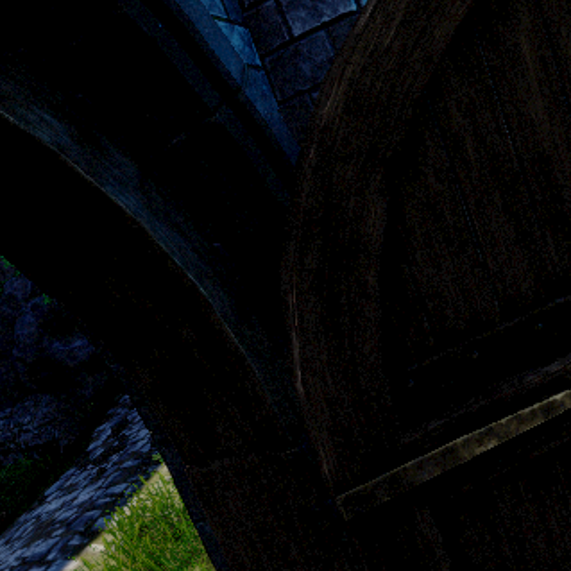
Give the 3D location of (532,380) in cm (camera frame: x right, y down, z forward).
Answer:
(69, 26, 154)

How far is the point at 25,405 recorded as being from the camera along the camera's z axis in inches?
517

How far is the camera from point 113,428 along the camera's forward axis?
10617 mm

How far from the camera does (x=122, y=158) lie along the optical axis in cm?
141

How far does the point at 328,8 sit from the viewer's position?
2125 millimetres

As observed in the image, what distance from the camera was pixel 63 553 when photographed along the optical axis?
6.79 meters

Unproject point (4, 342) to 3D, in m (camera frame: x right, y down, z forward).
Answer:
(-6.19, 1.25, 13.41)

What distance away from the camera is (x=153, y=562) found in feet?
17.5

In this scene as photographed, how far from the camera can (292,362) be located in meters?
1.49

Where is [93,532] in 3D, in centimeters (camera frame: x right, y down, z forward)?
(-222, 291, 705)

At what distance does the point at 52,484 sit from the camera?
1022 centimetres

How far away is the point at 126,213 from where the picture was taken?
54.4 inches
